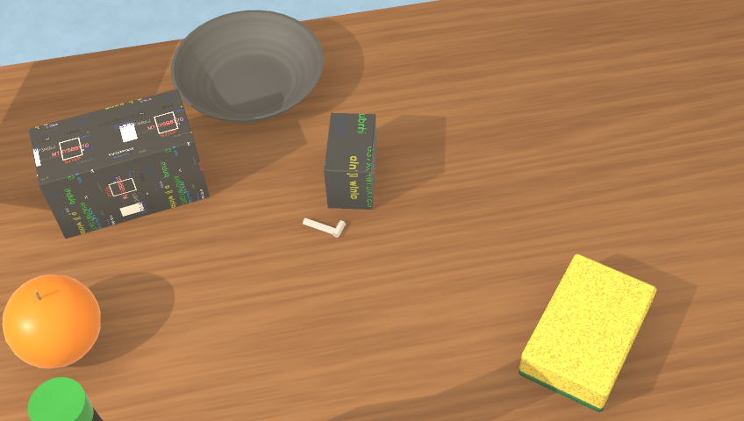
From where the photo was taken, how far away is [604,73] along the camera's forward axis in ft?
3.178

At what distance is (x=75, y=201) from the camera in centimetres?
83.8

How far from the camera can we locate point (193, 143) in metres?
0.832

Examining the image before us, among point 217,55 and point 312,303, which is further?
point 217,55

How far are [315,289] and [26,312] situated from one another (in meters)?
0.228

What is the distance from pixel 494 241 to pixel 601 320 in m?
0.126

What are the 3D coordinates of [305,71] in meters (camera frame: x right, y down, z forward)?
(-0.064, -0.134, 0.964)

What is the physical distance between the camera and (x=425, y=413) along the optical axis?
76.6 cm

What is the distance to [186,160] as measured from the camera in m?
0.846

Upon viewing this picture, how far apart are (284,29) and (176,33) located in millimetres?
1350

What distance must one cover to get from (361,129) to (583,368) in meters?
0.277

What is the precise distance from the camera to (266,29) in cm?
99.1

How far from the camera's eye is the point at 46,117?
3.137 feet

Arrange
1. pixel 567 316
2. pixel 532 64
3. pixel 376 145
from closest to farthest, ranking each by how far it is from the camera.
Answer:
pixel 567 316, pixel 376 145, pixel 532 64

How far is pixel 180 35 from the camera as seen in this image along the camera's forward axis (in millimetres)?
2265

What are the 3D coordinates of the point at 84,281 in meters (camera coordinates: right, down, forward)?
(-0.243, 0.060, 0.845)

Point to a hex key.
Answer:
(325, 227)

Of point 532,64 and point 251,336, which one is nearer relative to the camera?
point 251,336
